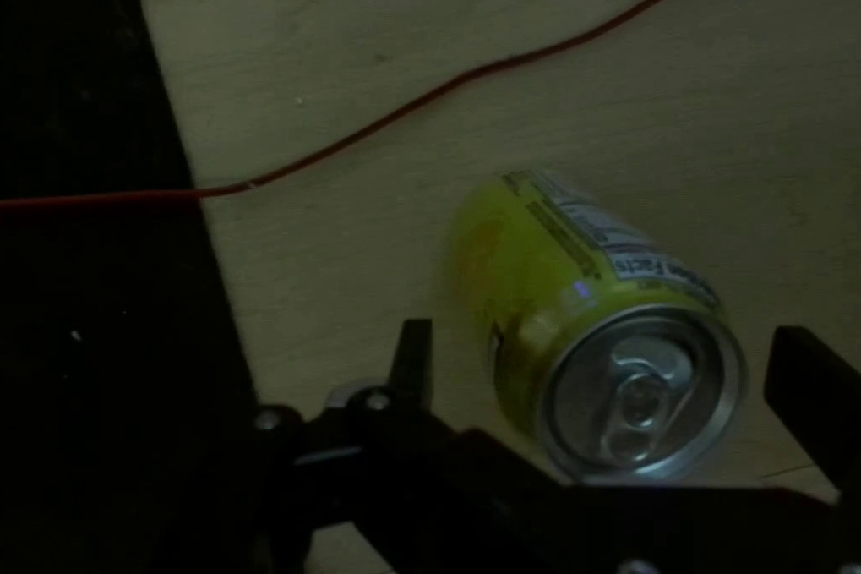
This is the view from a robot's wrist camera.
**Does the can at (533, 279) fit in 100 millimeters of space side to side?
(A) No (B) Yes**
B

